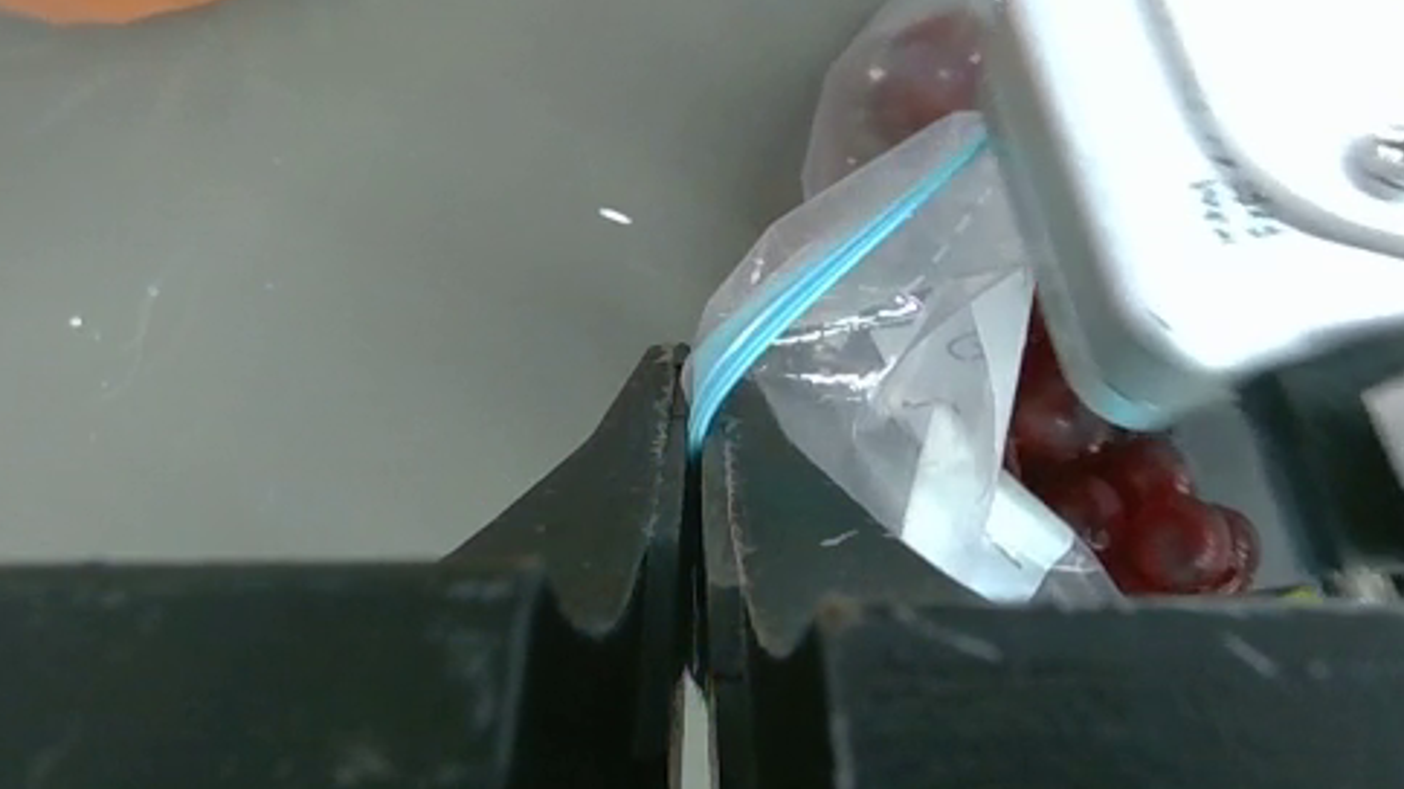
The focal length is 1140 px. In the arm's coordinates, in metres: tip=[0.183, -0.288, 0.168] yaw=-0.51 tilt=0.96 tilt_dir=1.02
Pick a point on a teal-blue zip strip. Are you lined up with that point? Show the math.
Teal-blue zip strip: pixel (709, 398)
Where the gripper would land if lowered vertically: (674, 353)
Offset right in the image ≈ 0.000 m
Offset up in the image ≈ -0.002 m
Image right, in the arm's axes = (cos(yaw), sin(yaw)) = (cos(-0.51), sin(-0.51)) = (0.873, -0.488)
Image up, in the arm's axes = (-sin(yaw), cos(yaw)) = (0.488, 0.873)
Move = offset right × image right + offset up × image up = 0.000 × (0.873, -0.488) + (-0.002) × (0.488, 0.873) = (-0.001, -0.002) m
New position = tip + move = (0.183, -0.288) + (-0.001, -0.002) = (0.182, -0.290) m
Length of the move = √((-0.001)² + (-0.002)²) = 0.002 m
Lined up (within 0.02 m)? 0.002 < 0.02, so yes
